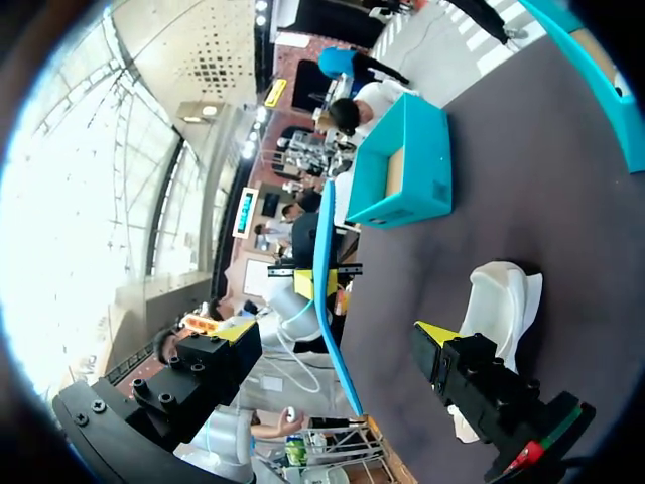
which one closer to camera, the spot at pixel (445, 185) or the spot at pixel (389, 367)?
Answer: Looks like the spot at pixel (445, 185).
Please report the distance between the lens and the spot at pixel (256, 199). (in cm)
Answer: Its depth is about 671 centimetres.
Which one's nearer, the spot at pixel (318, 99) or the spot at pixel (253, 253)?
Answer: The nearer one is the spot at pixel (318, 99).
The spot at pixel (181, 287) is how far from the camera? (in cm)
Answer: 517 centimetres.
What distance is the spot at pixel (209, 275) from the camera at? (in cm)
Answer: Around 644 centimetres.
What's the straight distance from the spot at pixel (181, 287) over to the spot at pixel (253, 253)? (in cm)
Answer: The distance is about 272 centimetres.
